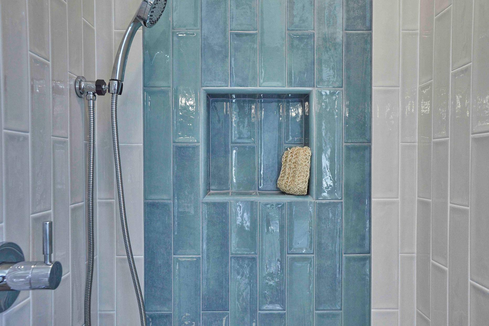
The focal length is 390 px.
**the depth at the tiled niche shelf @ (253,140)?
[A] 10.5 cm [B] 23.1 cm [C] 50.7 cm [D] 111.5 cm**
[D] 111.5 cm

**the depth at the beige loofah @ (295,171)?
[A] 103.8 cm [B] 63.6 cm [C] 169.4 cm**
[A] 103.8 cm

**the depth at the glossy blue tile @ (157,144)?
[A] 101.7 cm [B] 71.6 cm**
[A] 101.7 cm

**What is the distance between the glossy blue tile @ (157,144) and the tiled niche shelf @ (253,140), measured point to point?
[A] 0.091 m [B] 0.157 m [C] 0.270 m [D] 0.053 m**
[C] 0.270 m

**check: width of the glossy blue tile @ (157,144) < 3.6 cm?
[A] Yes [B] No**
[B] No

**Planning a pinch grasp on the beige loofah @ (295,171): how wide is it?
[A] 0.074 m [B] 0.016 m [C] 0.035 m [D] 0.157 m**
[A] 0.074 m

